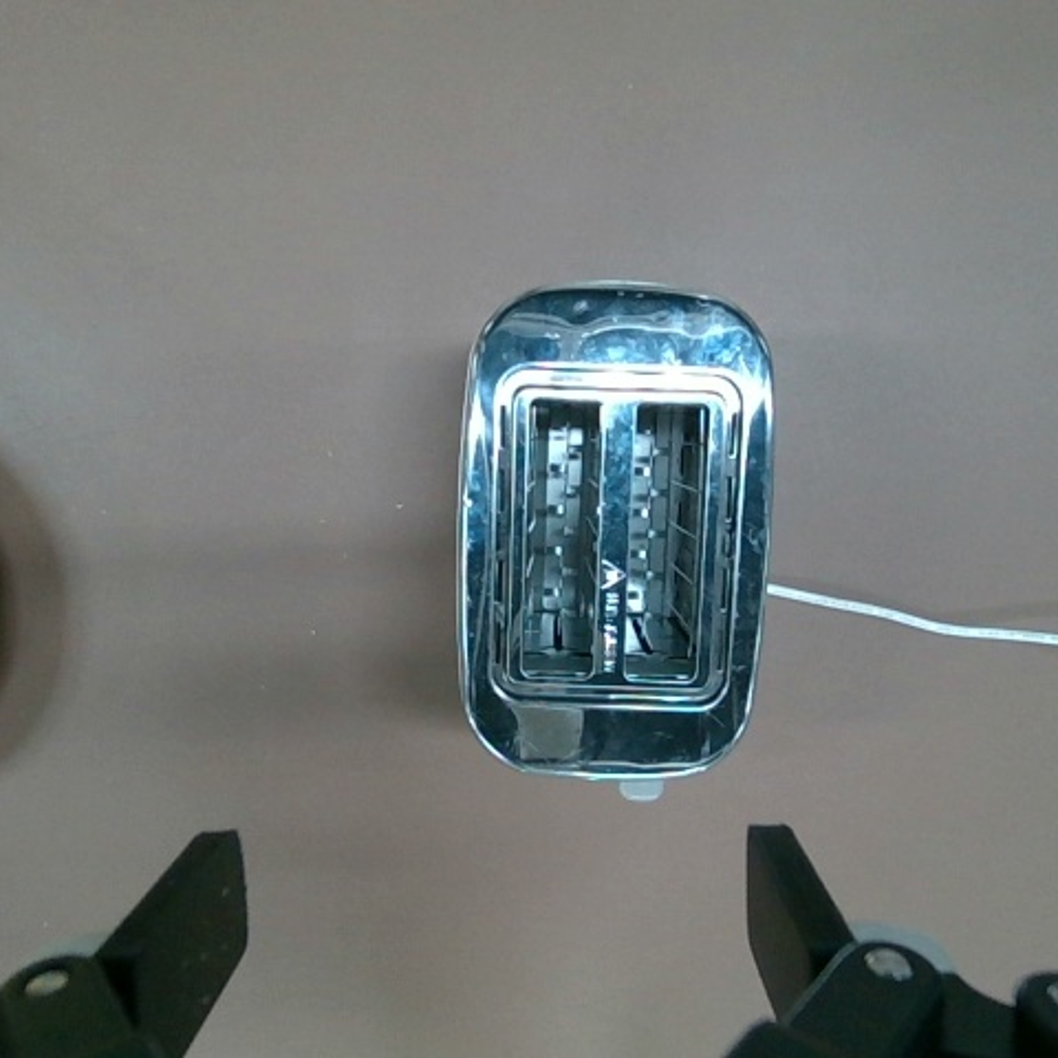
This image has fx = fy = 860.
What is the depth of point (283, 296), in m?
0.59
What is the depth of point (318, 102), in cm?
57.1
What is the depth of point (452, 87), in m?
0.57
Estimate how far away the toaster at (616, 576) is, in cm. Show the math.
Physical size ≈ 24.4 cm
Endpoints: (616, 285), (616, 776)
Apparent size = 776 − 285 = 491 px
Depth = focal length × physical size ÷ apparent size = 860 × 24.4 ÷ 491 = 42.7 cm
